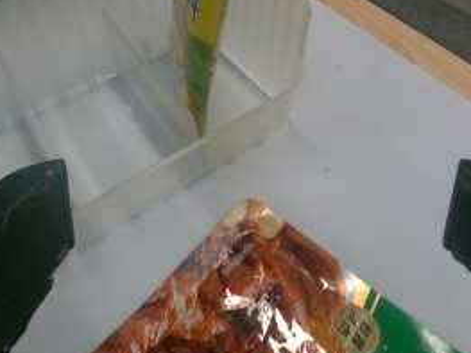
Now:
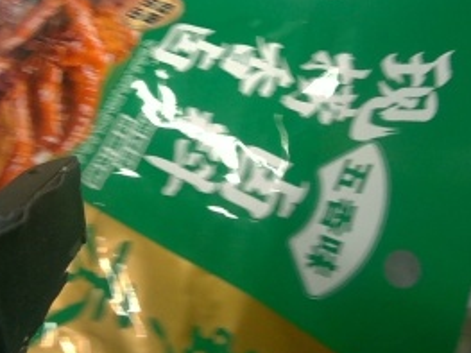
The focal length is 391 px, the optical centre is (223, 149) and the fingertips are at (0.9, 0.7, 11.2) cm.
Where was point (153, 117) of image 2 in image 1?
out of view
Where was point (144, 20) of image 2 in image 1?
[351, 339]
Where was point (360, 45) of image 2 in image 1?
out of view
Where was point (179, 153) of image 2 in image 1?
out of view
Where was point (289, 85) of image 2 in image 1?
out of view
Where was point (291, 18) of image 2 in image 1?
out of view
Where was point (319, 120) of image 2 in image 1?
out of view
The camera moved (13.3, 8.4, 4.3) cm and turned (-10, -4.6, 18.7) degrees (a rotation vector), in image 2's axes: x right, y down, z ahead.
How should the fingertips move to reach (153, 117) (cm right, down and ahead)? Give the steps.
Match in image 1: out of view, so can't triangulate
Depth by eye ≈ 13.3 cm
Right of the camera = (x − centre x) × depth / focal length = (153 − 223) × 13.3 / 391 = -2.4 cm
Down from the camera = (y − centre y) × depth / focal length = (117 − 149) × 13.3 / 391 = -1.1 cm
From the fingertips = (right, down, depth) − fingertips = (-2.4, -1.1, 13.3) − (0.9, 0.7, 11.2) = (-3.3, -1.8, 2.1) cm
If I closed now, would that point be between the fingertips? no
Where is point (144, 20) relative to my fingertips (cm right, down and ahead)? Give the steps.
Match in image 1: (351, 339)
Lens distortion: small
With the camera's turn undone = (351, 339) rotated by (10, 4.6, -18.7) degrees = (421, 213)
Shift in x = 421 − 144 = 277 px
Pixels from centre = 421 − 223 = 198 px
Depth = (focal length × move right − pixels from centre × move ahead) / shift = (391 × 13.3 − 198 × 4.3) / 277 = (5200.3 − 851.4) / 277 = 4348.9 / 277 = 15.7 cm
Right of the camera = (x − centre x) × depth / focal length = (144 − 223) × 15.7 / 391 = -3.2 cm
Down from the camera = (y − centre y) × depth / focal length = (20 − 149) × 15.7 / 391 = -5.2 cm
From the fingertips = (right, down, depth) − fingertips = (-3.2, -5.2, 15.7) − (0.9, 0.7, 11.2) = (-4.1, -5.9, 4.5) cm
If I closed now, would that point be between the fingertips? no
